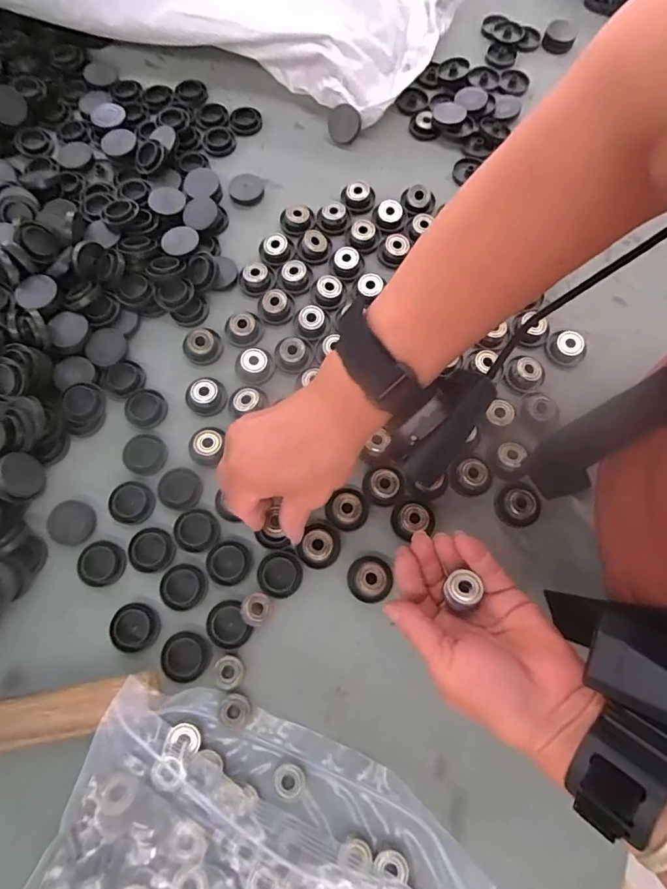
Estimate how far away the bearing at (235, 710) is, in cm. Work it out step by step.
Edges: (235, 692), (235, 728)
True size ≈ 2.4 cm
Apparent size = 728 - 692 = 36 px
Focal length ≈ 480 px
Distance = focal length · true size / apparent size = 480 · 2.4 / 36 = 32.0 cm
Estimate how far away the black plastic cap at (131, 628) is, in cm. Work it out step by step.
Edges: (109, 628), (160, 628)
True size ≈ 3.6 cm
Apparent size = 160 - 109 = 51 px
Distance = focal length · true size / apparent size = 480 · 3.6 / 51 = 33.9 cm
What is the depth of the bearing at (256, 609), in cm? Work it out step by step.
Edges: (256, 592), (256, 627)
True size ≈ 2.4 cm
Apparent size = 627 - 592 = 35 px
Distance = focal length · true size / apparent size = 480 · 2.4 / 35 = 32.9 cm
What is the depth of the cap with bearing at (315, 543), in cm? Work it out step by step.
Edges: (318, 522), (318, 570)
True size ≈ 3.5 cm
Apparent size = 570 - 522 = 48 px
Distance = focal length · true size / apparent size = 480 · 3.5 / 48 = 35.0 cm
